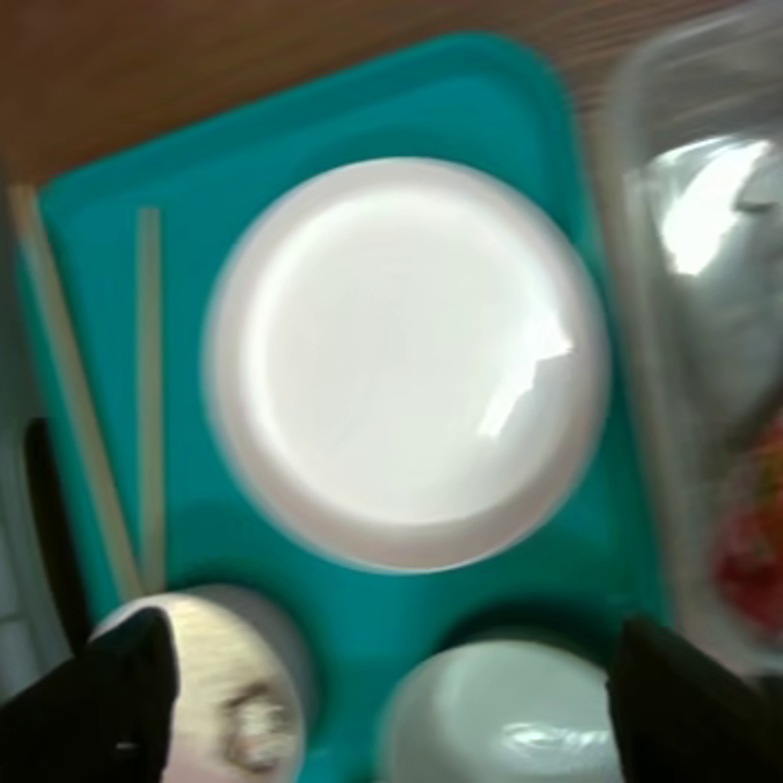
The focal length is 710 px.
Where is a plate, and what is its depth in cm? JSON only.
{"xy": [407, 377], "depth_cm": 33.1}
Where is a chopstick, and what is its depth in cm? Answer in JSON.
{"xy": [44, 279], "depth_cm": 38.9}
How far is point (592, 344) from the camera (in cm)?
29.8
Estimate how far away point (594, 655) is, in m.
0.315
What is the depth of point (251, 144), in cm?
34.8
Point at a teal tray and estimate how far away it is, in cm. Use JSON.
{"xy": [462, 101], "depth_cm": 31.1}
